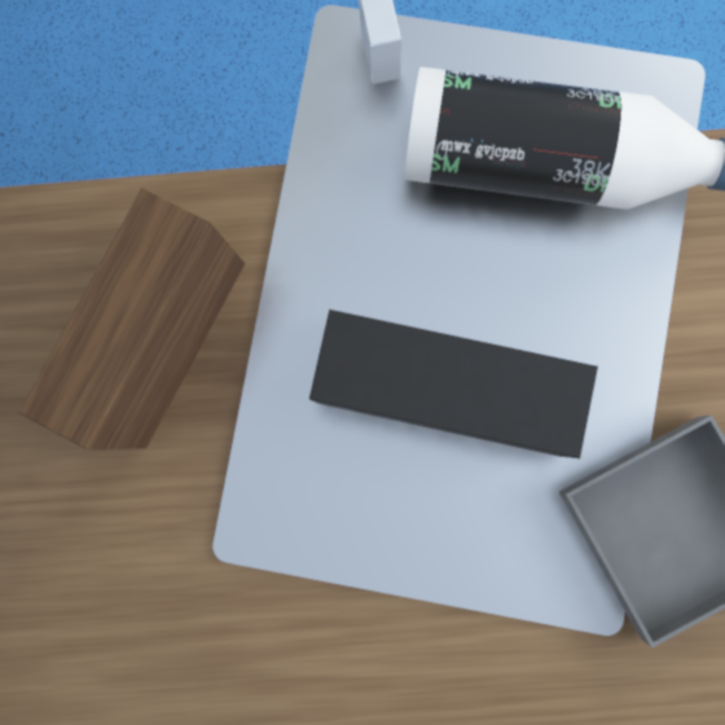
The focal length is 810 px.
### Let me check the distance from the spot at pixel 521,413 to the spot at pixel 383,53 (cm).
approximately 23.0 centimetres

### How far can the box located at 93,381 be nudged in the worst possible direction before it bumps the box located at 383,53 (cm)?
approximately 14.2 centimetres

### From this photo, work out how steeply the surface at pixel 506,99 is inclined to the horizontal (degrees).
approximately 17°

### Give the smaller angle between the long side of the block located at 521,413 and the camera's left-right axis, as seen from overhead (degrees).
approximately 12°

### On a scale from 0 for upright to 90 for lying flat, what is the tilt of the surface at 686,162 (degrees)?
approximately 53°

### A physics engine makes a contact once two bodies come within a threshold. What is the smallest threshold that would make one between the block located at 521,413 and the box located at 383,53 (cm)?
approximately 15.8 centimetres

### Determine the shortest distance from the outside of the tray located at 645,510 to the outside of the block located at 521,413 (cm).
approximately 1.8 centimetres

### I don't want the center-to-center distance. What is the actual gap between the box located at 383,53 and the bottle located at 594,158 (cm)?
approximately 1.6 centimetres

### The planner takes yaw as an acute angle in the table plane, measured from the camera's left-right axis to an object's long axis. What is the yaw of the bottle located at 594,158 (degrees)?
approximately 9°

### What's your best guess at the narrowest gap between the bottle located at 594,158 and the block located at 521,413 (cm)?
approximately 9.1 centimetres

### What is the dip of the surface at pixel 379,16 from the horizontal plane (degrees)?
approximately 0°

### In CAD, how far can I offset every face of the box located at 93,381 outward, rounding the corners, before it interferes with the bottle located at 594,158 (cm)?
approximately 11.1 centimetres

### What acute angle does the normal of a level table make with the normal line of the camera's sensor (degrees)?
approximately 6°

